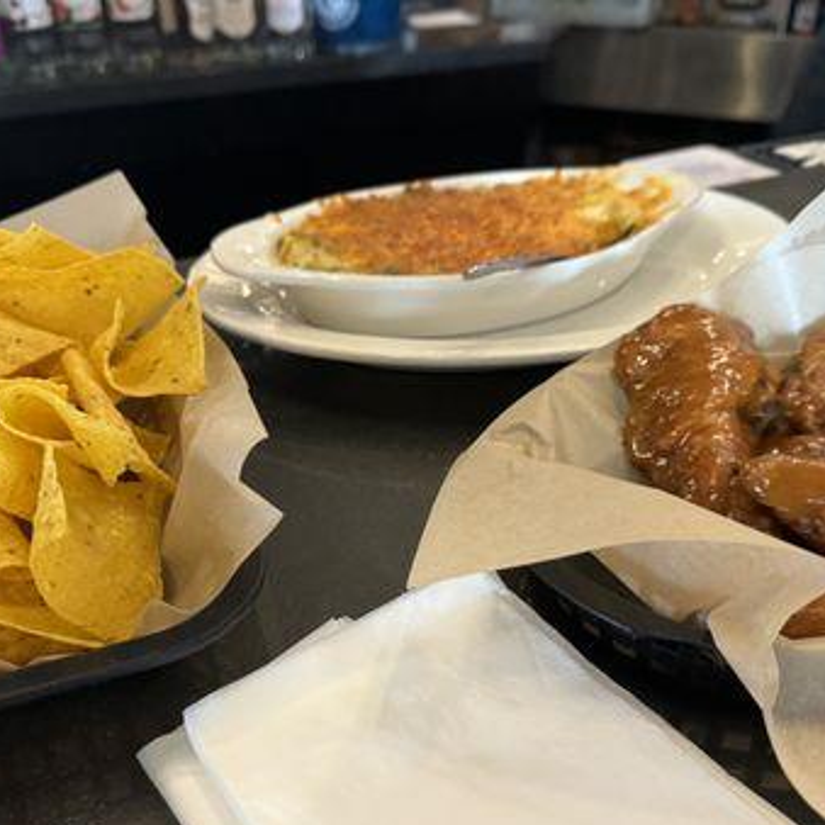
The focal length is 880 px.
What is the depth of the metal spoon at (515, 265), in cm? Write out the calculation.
Edges: (462, 275), (568, 256)
True size across the line of sight ≈ 4.5 cm
Size in the image = √((568 - 462)² + (275 - 256)²) = 108 px
Distance from the camera = focal length × true size / size in the image = 880 × 4.5 / 108 = 36.7 cm
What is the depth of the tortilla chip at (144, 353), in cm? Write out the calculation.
Edges: (91, 352), (205, 352)
True size across the line of sight ≈ 3.7 cm
Size in the image = 205 - 91 = 114 px
Distance from the camera = focal length × true size / size in the image = 880 × 3.7 / 114 = 28.6 cm
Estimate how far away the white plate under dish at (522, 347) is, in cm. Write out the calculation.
Edges: (200, 299), (785, 224)
True size across the line of sight ≈ 26.6 cm
Size in the image = √((785 - 200)² + (299 - 224)²) = 590 px
Distance from the camera = focal length × true size / size in the image = 880 × 26.6 / 590 = 39.7 cm
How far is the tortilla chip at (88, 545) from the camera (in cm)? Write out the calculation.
Edges: (48, 449), (132, 636)
True size across the line of sight ≈ 5.6 cm
Size in the image = √((132 - 48)² + (636 - 449)²) = 205 px
Distance from the camera = focal length × true size / size in the image = 880 × 5.6 / 205 = 24.0 cm
